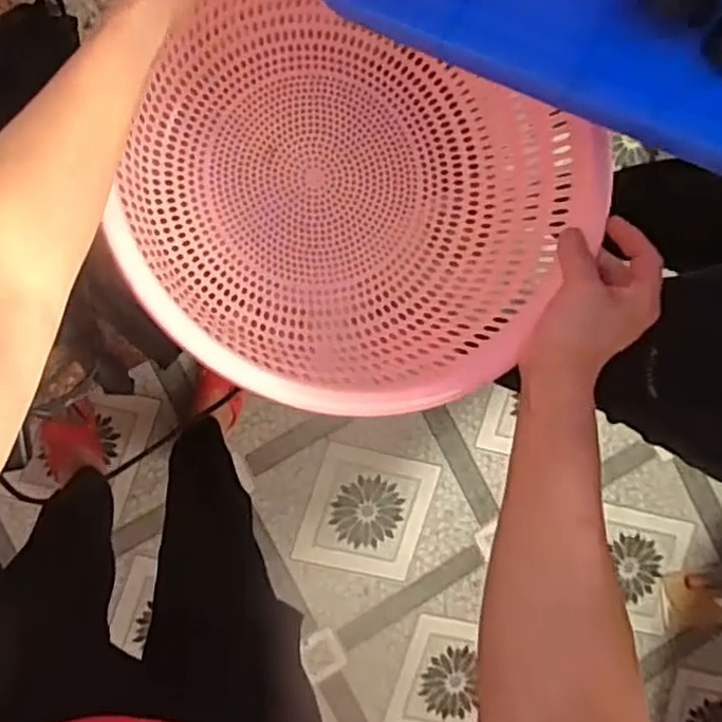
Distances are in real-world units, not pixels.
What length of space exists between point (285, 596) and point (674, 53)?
1128mm

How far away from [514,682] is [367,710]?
112.8 cm

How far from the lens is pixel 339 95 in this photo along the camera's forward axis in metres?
0.650

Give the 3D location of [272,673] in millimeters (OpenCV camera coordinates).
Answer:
(-81, 250, 634)

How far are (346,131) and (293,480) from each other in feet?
2.701

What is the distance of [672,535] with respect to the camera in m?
1.617

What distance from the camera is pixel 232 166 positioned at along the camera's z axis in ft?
2.040

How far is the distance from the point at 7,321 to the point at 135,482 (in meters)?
1.037

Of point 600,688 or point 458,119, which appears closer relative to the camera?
point 600,688

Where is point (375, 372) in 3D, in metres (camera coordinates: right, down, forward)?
(0.006, 0.004, 0.558)

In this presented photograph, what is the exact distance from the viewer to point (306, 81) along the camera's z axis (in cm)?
64.0

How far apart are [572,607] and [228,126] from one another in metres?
0.448

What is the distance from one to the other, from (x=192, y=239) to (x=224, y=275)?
1.68 inches

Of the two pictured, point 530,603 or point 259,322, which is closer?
point 530,603

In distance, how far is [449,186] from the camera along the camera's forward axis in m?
0.674

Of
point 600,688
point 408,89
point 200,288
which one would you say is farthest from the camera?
point 408,89

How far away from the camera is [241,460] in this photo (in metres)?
1.295

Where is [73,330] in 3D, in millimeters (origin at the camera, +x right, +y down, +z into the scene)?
(-236, -26, 551)

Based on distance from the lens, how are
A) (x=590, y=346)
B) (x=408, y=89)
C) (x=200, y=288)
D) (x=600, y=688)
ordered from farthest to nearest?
1. (x=408, y=89)
2. (x=200, y=288)
3. (x=590, y=346)
4. (x=600, y=688)

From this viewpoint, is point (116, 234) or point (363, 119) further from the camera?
point (363, 119)

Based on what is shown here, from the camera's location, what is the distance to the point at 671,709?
1.650m

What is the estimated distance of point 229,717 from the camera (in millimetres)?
616

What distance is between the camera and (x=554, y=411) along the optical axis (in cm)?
50.0
